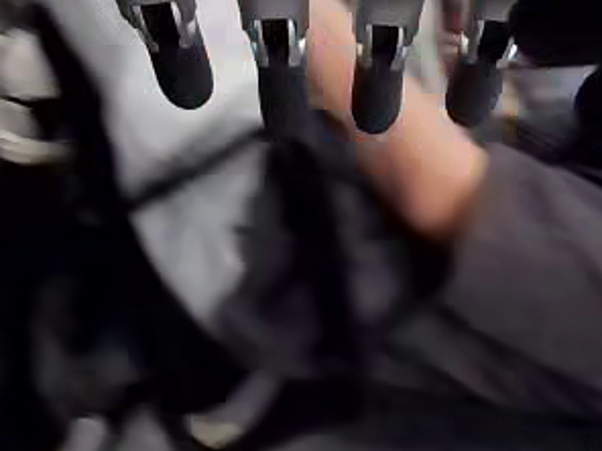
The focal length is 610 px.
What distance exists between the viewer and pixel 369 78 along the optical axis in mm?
182

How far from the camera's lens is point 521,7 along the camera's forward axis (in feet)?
0.239

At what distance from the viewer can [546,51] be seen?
7.5 cm

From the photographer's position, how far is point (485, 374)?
0.569 metres

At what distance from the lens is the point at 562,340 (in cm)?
52.3

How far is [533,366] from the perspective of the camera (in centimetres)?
55.8

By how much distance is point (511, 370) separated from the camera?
56.3 centimetres
